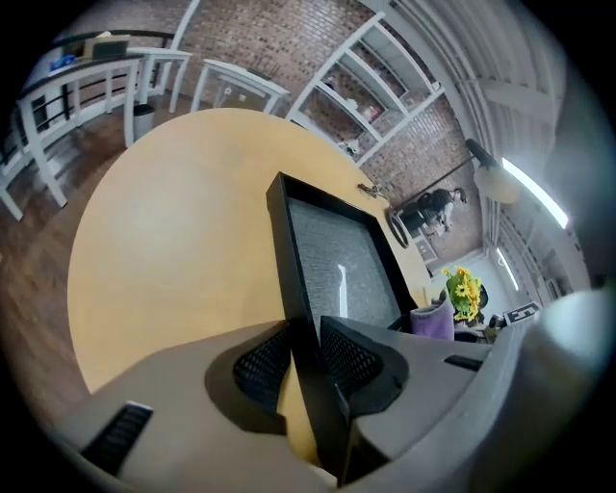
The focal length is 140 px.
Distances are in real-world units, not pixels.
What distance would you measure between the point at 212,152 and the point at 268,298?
0.20 m

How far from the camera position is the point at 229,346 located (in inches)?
2.44

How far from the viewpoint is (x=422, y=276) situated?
0.49 meters

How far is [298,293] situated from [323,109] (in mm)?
2311

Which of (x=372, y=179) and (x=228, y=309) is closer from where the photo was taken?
(x=228, y=309)

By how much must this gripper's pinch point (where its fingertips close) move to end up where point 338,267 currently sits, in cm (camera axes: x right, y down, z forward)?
(2.8, -2.7, 5.5)

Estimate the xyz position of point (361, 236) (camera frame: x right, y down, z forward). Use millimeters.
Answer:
(90, -13, 235)

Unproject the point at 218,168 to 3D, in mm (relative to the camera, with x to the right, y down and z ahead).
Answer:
(-111, -95, 155)

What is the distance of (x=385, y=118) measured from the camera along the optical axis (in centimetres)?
147.7

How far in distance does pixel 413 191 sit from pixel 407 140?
94.5cm

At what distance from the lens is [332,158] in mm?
479

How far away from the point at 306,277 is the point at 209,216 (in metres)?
0.11

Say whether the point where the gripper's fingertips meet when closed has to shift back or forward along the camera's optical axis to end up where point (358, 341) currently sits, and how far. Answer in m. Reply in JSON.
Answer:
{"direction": "back", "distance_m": 0.040}

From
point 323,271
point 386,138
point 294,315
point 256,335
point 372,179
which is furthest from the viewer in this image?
point 372,179

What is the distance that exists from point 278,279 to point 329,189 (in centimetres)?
25.1

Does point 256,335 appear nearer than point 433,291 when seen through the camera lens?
Yes

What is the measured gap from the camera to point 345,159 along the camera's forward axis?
59.8 cm

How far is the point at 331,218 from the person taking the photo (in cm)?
21.1

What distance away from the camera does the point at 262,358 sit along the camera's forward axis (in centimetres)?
7.0

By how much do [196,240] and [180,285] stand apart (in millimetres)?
40

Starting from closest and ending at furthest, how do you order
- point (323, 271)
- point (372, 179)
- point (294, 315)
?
1. point (294, 315)
2. point (323, 271)
3. point (372, 179)

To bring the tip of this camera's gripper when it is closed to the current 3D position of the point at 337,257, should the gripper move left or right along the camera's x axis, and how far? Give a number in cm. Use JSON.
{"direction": "right", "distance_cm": 2.8}

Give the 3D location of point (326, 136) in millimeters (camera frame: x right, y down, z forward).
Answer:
(231, -1300, 1511)

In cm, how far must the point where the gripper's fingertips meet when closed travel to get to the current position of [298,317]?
1.6

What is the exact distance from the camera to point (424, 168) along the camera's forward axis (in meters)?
1.90

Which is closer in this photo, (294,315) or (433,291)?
(294,315)

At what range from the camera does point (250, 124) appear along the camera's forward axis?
0.27 meters
